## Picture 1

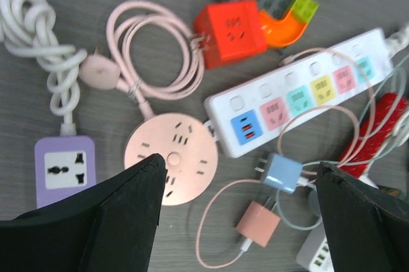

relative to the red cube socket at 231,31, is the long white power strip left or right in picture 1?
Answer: Right
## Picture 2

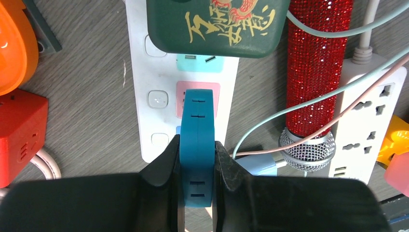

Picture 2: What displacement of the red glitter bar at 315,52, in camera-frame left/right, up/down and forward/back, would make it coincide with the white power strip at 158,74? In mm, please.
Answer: Left: 114 mm / down: 14 mm / forward: 7 mm
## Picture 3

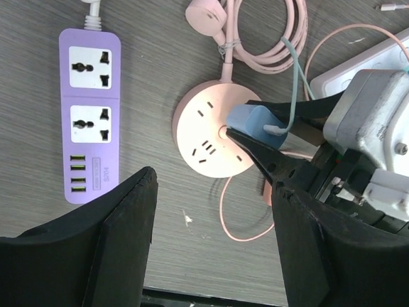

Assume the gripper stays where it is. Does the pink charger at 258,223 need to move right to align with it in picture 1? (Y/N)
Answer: N
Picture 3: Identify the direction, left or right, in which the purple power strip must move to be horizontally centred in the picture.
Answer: Right
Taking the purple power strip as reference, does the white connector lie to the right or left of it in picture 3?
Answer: Right
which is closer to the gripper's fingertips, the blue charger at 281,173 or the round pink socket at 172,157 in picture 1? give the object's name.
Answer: The round pink socket
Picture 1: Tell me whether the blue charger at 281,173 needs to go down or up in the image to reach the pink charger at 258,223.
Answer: Down
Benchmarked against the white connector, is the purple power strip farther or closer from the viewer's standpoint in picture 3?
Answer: Farther
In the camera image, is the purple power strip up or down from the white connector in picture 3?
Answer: Up
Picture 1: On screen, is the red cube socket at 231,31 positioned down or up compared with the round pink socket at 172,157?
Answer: Up
